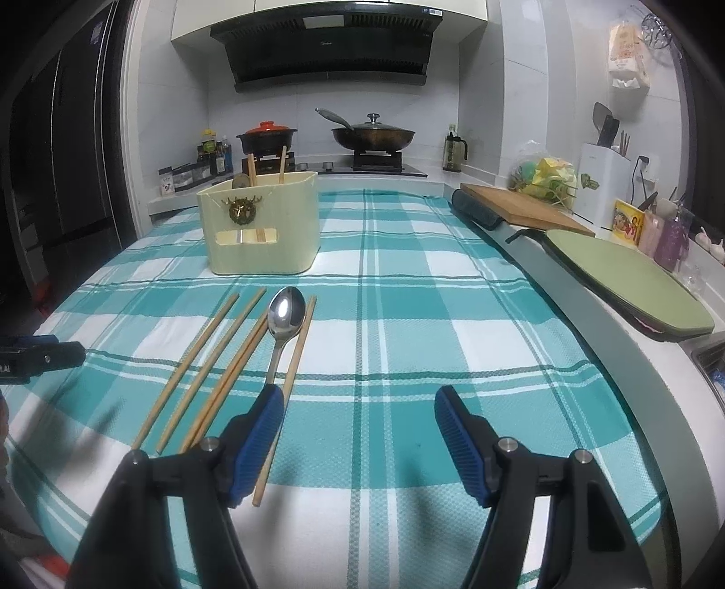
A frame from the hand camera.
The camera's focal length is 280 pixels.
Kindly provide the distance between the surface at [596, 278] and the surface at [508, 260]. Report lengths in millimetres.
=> 203
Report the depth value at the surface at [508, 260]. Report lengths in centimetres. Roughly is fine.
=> 42
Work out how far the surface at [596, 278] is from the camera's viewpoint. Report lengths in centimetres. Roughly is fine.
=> 22
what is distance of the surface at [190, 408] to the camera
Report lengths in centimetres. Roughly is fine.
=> 19
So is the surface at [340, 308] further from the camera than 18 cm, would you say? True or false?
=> True
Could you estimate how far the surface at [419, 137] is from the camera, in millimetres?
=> 1130
